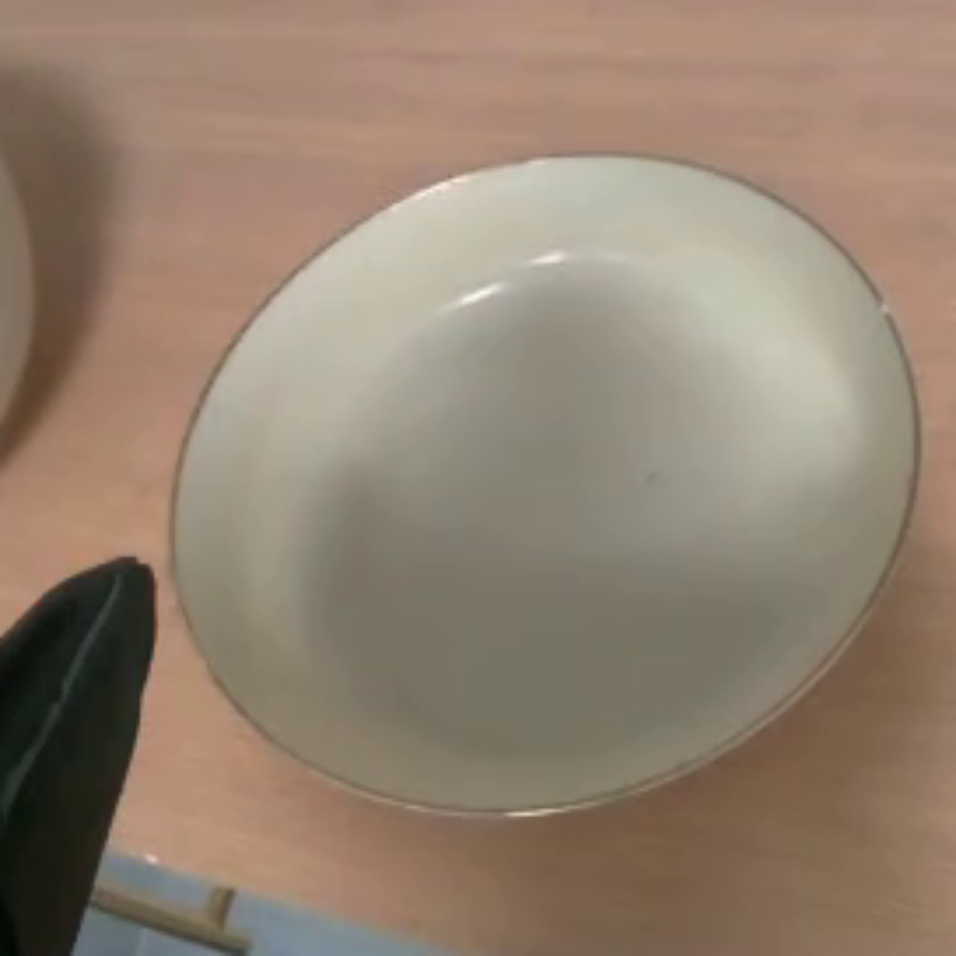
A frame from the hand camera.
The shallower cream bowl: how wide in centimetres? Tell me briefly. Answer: I'd say 15.3 cm.
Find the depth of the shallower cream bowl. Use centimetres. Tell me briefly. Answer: Its depth is about 24.4 cm.
